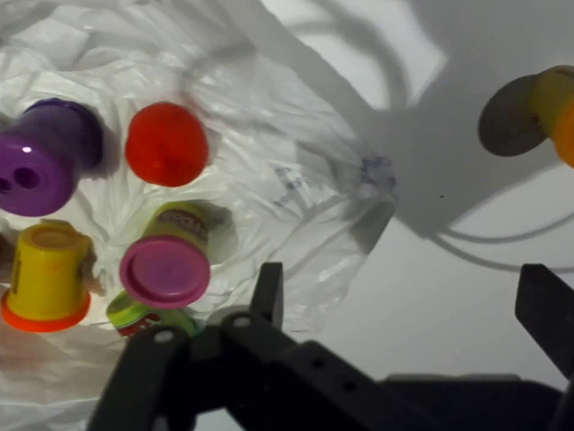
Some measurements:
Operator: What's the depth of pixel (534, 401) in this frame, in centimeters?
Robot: About 8.6 centimeters
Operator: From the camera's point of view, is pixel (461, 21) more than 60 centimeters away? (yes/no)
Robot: No
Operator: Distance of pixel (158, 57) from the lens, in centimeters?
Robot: About 20.9 centimeters
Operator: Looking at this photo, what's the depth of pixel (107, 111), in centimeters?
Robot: About 25.8 centimeters
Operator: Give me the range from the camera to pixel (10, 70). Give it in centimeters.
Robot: About 24.5 centimeters
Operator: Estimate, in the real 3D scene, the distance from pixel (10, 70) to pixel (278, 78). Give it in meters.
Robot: About 0.149 meters
